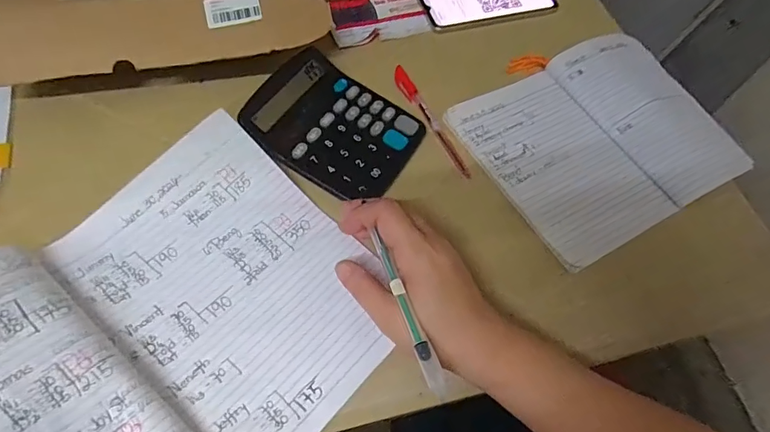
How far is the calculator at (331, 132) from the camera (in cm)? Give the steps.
Edge pixels: (263, 82), (398, 176)
Real size across the line of sight: about 15.1 cm
Size in the image = sqrt((398 - 263)^2 + (176 - 82)^2) = 165 px
Focal length: about 460 px
Depth = focal length * real size / size in the image = 460 * 15.1 / 165 = 42.1 cm
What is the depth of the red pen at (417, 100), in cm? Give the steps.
Edge pixels: (395, 69), (470, 177)
Real size across the line of sight: about 13.1 cm
Size in the image = sqrt((470 - 395)^2 + (177 - 69)^2) = 131 px
Depth = focal length * real size / size in the image = 460 * 13.1 / 131 = 46.0 cm
